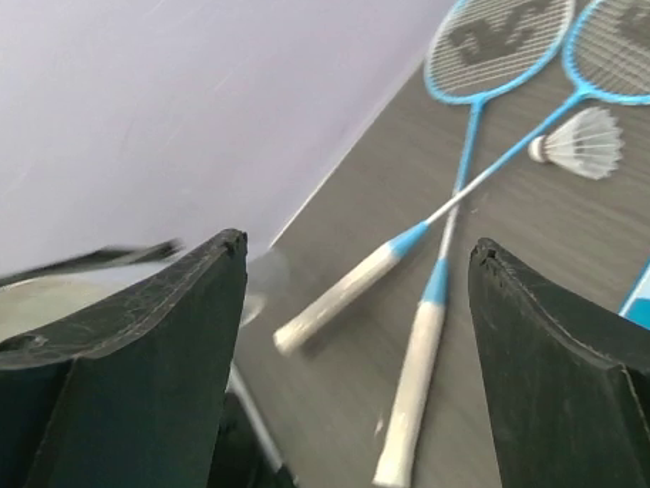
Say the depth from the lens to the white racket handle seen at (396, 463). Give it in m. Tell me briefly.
Close to 0.455 meters.

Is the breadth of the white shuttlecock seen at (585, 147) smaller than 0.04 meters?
No.

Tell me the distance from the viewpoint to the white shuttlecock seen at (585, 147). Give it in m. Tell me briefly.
I'd say 0.506 meters.

